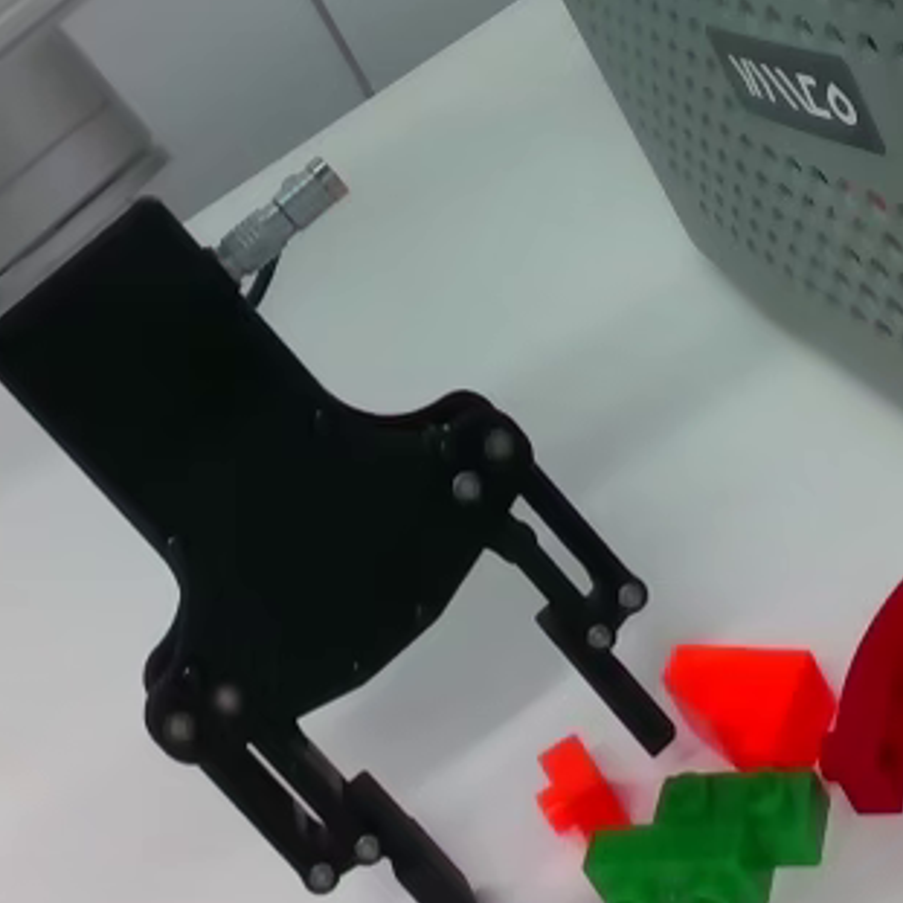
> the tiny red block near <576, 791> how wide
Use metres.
0.014 meters
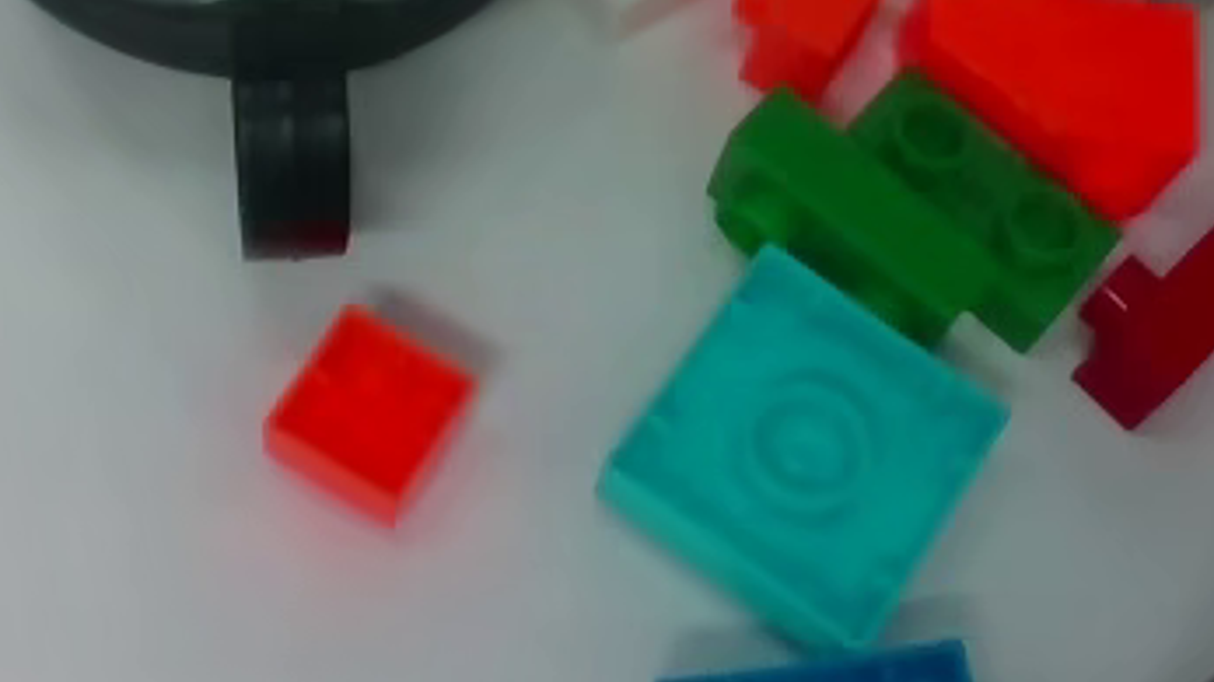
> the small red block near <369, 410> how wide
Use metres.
0.016 meters
